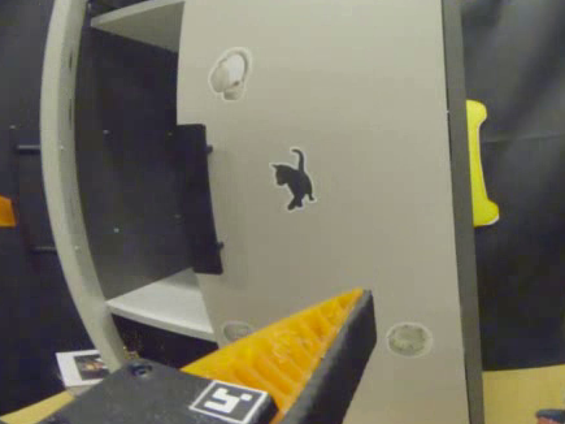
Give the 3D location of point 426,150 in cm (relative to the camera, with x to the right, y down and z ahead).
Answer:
(12.9, -6.2, 34.9)

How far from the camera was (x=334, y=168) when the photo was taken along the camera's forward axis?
1.241 feet

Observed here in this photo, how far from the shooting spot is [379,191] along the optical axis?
0.37 metres

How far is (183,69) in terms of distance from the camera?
417 mm

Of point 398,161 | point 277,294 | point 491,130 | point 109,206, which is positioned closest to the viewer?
point 398,161

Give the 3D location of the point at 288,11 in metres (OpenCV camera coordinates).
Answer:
(-0.007, -0.215, 0.361)

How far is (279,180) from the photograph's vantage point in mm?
399

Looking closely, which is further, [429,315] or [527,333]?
[527,333]

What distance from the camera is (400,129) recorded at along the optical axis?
35.1 centimetres

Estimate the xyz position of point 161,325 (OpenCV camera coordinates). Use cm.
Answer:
(-19.0, 18.8, 57.2)

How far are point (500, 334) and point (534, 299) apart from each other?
0.14 meters

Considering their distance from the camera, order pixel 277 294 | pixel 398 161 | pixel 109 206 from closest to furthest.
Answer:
pixel 398 161 < pixel 277 294 < pixel 109 206

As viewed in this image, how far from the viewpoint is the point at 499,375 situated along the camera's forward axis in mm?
802

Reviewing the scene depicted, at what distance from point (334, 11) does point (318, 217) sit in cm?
22.2

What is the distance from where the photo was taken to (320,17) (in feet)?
1.15

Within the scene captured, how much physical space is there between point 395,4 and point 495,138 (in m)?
0.55

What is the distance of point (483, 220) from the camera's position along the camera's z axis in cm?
81.0

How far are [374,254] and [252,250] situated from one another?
12.6cm

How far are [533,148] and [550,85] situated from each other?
0.535 feet

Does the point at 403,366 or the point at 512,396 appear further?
the point at 512,396

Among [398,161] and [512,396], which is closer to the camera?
[398,161]

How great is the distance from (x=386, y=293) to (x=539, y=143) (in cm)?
58.5

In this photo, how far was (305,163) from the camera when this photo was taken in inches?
15.20
